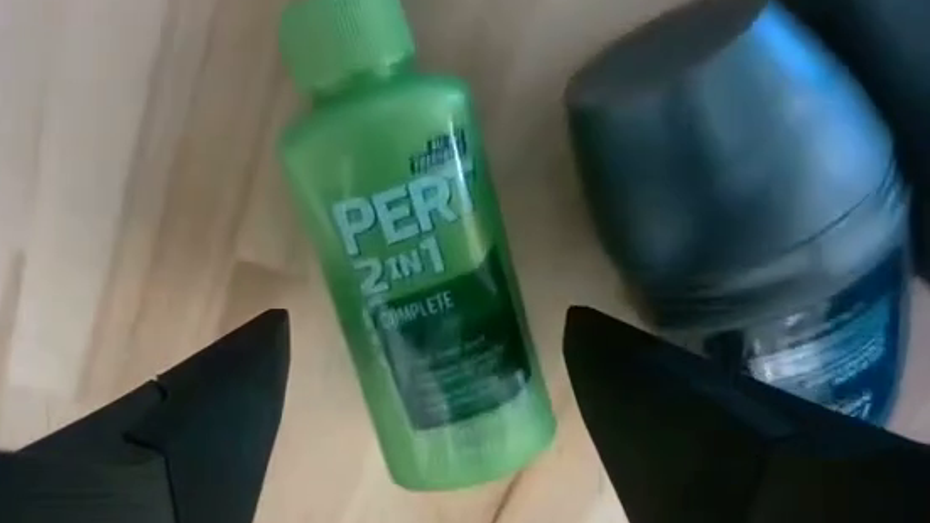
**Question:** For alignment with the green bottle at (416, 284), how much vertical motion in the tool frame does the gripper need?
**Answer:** up 0.018 m

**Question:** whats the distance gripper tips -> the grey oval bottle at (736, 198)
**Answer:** ~0.056 m

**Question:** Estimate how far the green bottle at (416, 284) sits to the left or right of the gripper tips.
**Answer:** left 0.006 m

